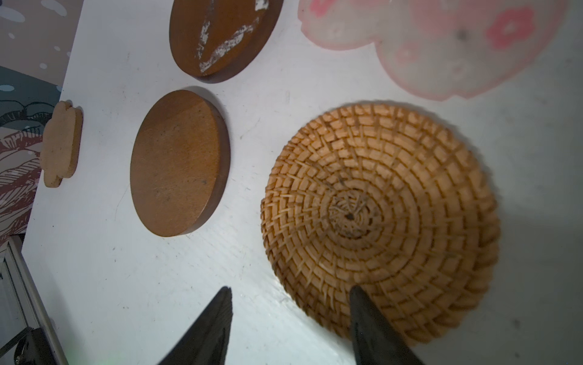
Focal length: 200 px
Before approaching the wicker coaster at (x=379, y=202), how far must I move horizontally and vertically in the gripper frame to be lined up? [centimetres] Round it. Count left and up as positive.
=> [-4, 4]
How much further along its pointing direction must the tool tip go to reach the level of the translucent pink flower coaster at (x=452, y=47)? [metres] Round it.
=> 0.04
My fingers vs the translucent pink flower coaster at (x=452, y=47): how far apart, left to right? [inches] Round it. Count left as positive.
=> -3
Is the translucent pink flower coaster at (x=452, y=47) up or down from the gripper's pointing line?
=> up
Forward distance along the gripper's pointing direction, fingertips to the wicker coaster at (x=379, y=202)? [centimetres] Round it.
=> 2
